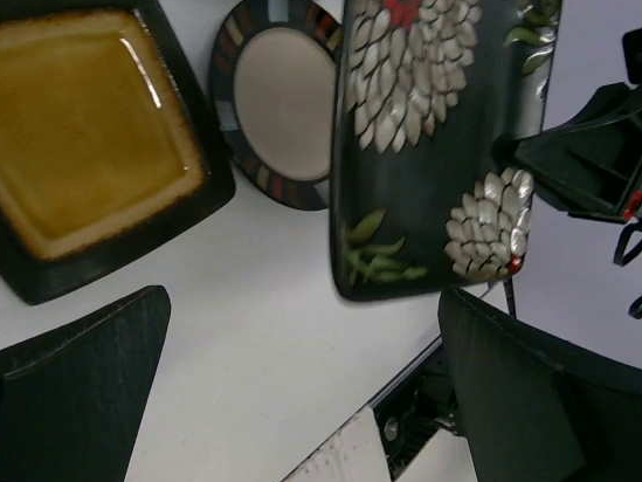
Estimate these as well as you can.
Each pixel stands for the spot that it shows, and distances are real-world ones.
Query: How much distance lies between pixel x=324, y=226 and pixel x=1, y=115, point to point? Round it.
Result: 32 centimetres.
Query: In terms of distance to the camera, which is greater: pixel x=110, y=156 or pixel x=544, y=346?
Result: Pixel x=110, y=156.
Query: Which is the more distant of pixel x=1, y=115 and pixel x=451, y=38?
Result: Pixel x=1, y=115.
Query: If I'm looking through this camera, how far away is pixel x=324, y=226? Round it.
Result: 52 centimetres.
Query: I'd like the distance from the camera to pixel x=488, y=94. Round it.
Result: 27 centimetres.
Query: What's the range from the camera to pixel x=485, y=427? Round it.
Result: 11 centimetres.
